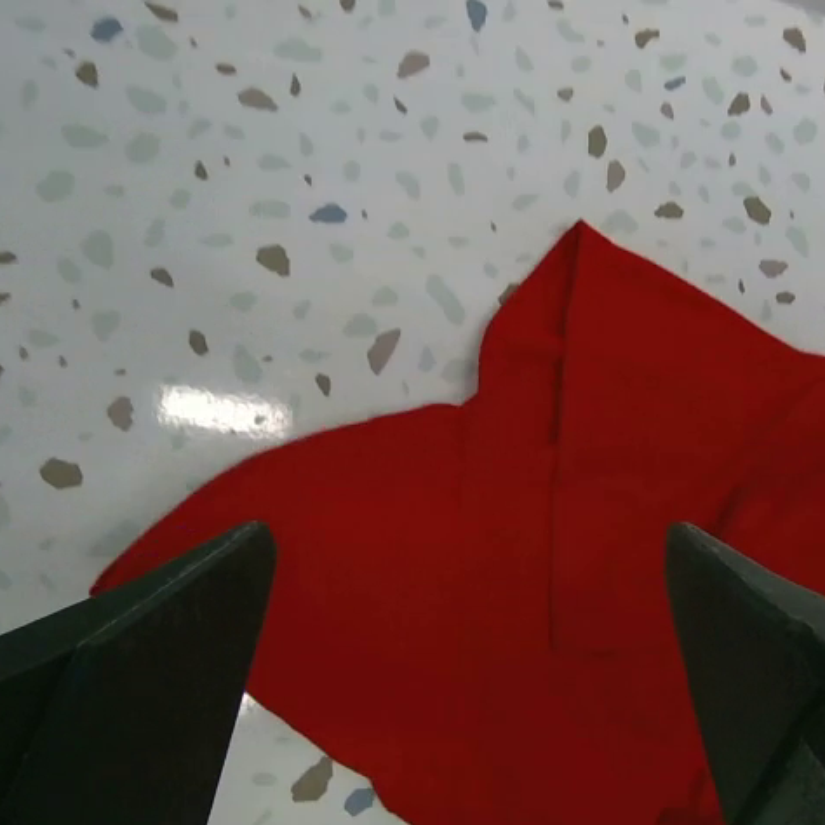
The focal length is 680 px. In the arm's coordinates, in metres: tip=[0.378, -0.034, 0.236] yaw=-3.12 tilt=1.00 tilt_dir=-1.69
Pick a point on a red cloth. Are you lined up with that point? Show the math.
Red cloth: pixel (470, 643)
Where the gripper would land, going straight down: (397, 525)
Offset right in the image ≈ 0.040 m
Offset up in the image ≈ -0.061 m
Image right, in the arm's axes = (cos(yaw), sin(yaw)) = (cos(-3.12), sin(-3.12)) = (-1.000, -0.022)
Image up, in the arm's axes = (-sin(yaw), cos(yaw)) = (0.022, -1.000)
Move = offset right × image right + offset up × image up = 0.040 × (-1.000, -0.022) + (-0.061) × (0.022, -1.000) = (-0.041, 0.060) m
Target = tip + move = (0.378, -0.034) + (-0.041, 0.060) = (0.337, 0.026) m
Length of the move = √((-0.041)² + 0.060²) = 0.073 m
Lined up (within 0.02 m)? 0.073 ≥ 0.02, so no
